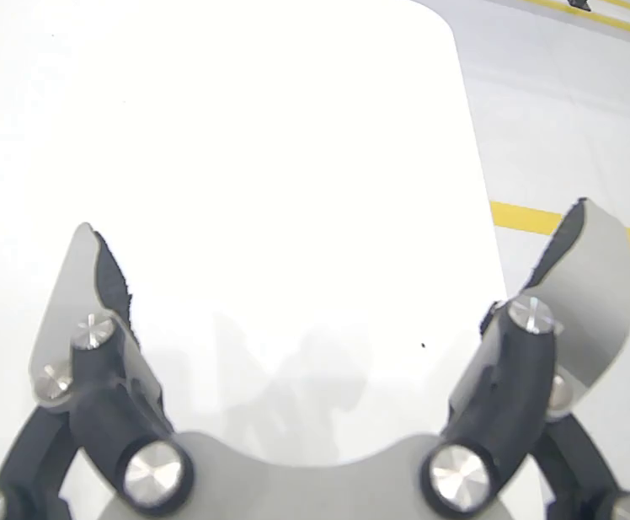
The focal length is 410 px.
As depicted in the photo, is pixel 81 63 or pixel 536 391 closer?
pixel 536 391

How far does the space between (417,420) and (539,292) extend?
14.6 cm

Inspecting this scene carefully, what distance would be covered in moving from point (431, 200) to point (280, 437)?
0.178m

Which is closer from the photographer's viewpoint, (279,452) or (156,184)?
(279,452)

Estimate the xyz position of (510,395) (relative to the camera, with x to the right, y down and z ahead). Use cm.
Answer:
(3.4, 2.3, 7.3)

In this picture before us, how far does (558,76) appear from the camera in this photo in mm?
1766

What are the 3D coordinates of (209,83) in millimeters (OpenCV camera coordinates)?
(-80, -133, 291)

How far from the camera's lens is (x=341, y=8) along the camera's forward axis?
1.204 ft

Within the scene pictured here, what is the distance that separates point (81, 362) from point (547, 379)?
0.285 feet

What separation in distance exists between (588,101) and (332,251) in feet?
6.675

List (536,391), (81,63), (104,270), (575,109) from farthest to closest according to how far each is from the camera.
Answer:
(575,109), (81,63), (104,270), (536,391)

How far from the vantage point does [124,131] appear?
25.8 cm

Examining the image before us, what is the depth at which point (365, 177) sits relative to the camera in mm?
279

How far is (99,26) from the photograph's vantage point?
29.5 cm

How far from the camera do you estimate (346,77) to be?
322 mm

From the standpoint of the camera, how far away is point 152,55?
11.51 inches

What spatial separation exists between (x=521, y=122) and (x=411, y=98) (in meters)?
1.520

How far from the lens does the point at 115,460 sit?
0.221ft

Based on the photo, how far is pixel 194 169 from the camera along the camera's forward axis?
0.838 ft

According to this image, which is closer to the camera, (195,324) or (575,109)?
(195,324)

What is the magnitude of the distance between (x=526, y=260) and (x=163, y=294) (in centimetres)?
131.1

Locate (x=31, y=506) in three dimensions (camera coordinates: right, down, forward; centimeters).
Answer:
(-5.0, 4.4, 7.3)

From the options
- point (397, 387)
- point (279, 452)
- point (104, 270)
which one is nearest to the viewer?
point (104, 270)
